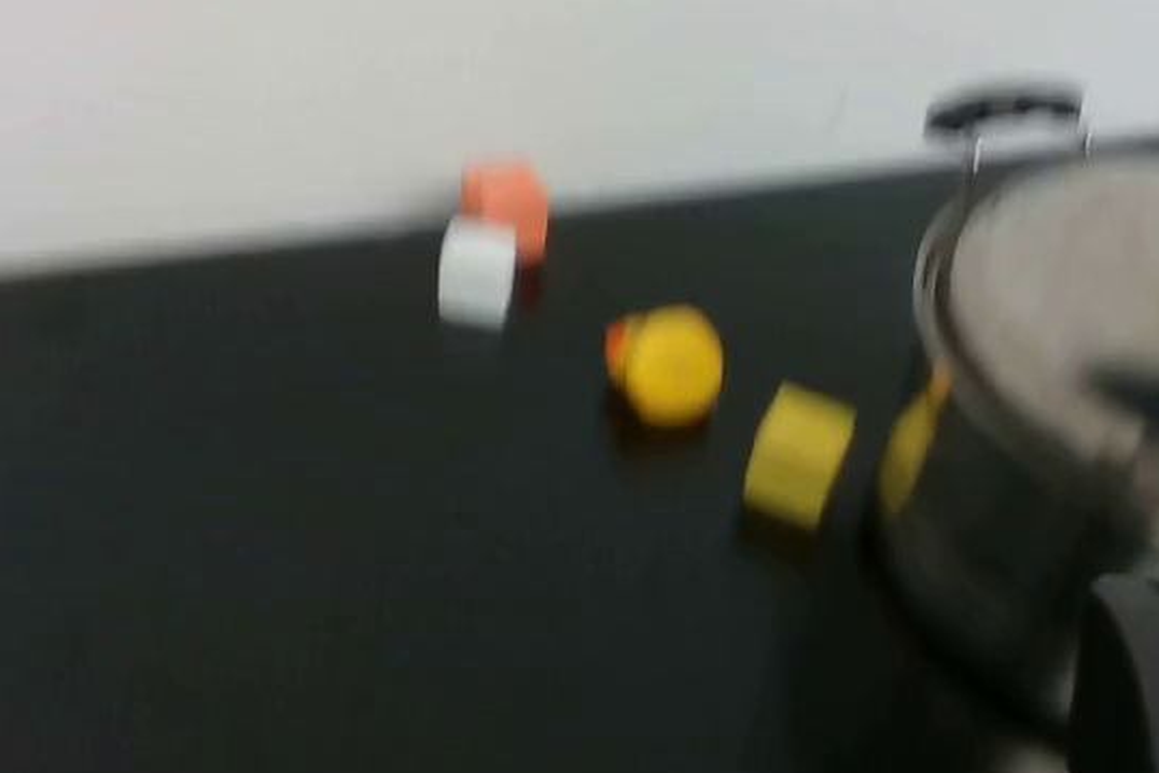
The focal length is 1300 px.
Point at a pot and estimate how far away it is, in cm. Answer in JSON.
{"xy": [1147, 403], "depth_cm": 39.5}
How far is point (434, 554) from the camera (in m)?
0.534
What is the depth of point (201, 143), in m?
0.640
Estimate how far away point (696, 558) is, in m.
0.542
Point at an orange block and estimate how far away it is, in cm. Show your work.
Position in the image: (500, 192)
Endpoints: (464, 212), (548, 212)
Size in pixels = 548 - 464 = 84 px
True size: about 4.4 cm
Depth = focal length * true size / size in pixels = 1300 * 4.4 / 84 = 68.1 cm
